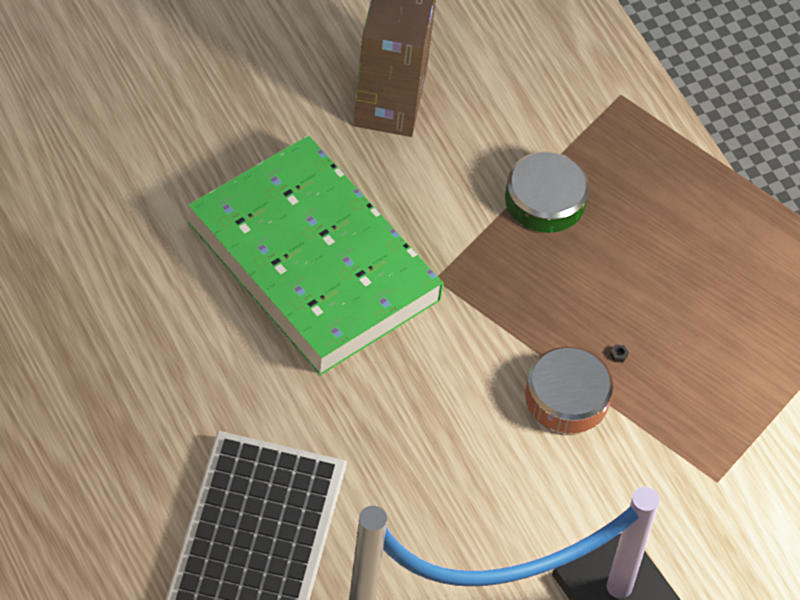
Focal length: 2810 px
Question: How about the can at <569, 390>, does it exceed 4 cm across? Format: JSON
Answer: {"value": true}

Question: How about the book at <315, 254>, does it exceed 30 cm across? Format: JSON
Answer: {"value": false}

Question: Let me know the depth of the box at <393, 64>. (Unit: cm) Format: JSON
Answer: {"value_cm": 288}

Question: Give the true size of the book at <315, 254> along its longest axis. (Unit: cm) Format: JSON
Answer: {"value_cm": 23}

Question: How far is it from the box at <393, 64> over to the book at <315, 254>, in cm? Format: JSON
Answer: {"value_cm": 21}

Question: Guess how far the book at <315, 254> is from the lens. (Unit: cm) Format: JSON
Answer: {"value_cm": 284}

